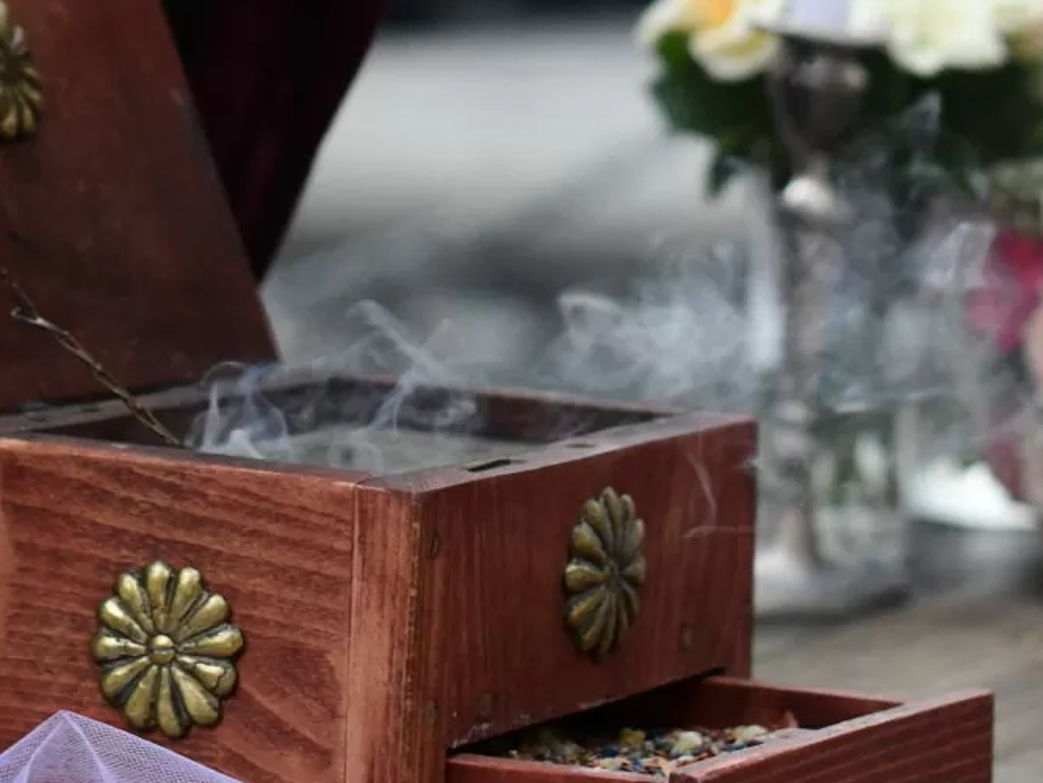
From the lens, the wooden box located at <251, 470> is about 145 cm away.
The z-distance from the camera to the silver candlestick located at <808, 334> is 195 cm.
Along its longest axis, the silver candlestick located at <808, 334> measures 18 cm.
